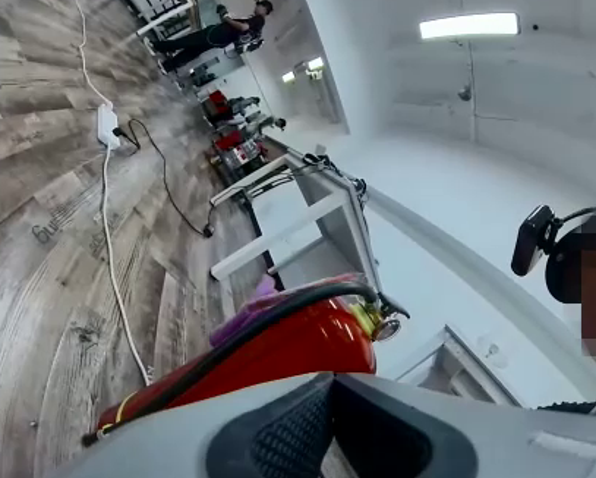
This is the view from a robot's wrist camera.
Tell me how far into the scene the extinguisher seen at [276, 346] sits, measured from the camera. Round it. 19 centimetres
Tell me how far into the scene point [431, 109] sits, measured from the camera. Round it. 265 centimetres
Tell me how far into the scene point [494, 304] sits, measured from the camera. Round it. 106 centimetres
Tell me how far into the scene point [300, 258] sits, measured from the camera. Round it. 218 centimetres
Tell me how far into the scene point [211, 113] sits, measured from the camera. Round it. 525 centimetres
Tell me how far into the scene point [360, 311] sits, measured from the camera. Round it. 22 centimetres
